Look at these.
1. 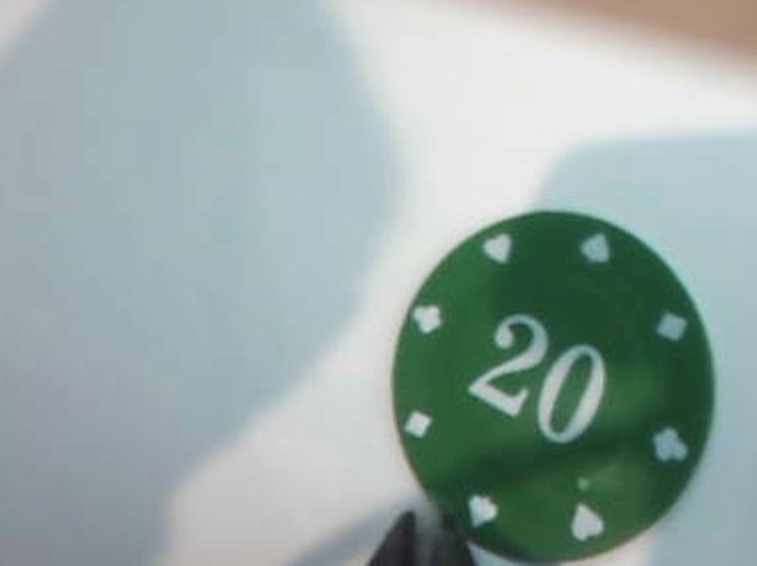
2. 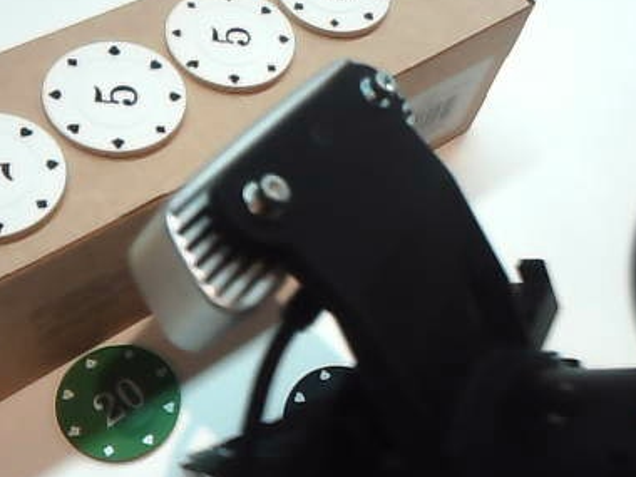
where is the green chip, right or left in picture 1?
right

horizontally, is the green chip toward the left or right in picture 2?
left

